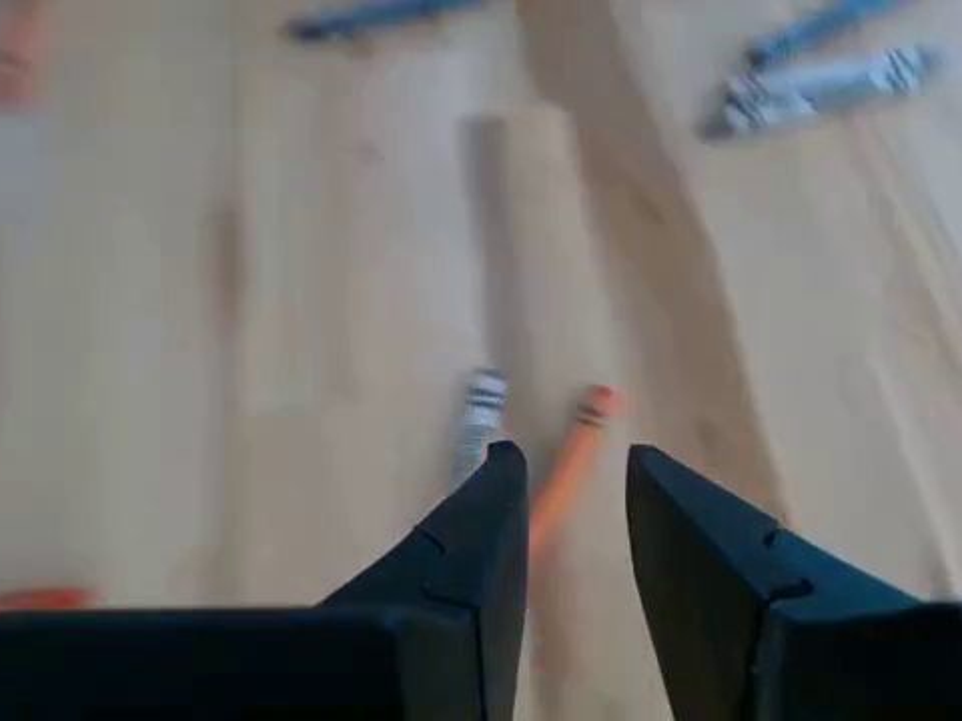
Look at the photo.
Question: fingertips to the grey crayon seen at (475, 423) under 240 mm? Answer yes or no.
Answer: Yes.

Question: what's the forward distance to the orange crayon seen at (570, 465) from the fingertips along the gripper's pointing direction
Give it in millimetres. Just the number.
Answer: 92

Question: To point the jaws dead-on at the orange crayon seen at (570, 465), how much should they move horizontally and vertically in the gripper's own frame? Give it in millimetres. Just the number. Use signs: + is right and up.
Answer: 4, -51

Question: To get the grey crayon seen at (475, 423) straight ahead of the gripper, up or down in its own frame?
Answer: down

